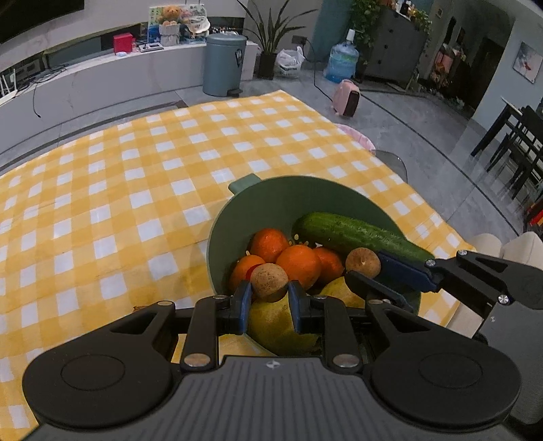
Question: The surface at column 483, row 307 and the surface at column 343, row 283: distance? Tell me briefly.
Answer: roughly 130 mm

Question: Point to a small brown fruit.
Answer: column 269, row 282

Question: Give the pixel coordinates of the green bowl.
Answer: column 272, row 200

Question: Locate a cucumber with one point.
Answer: column 356, row 234

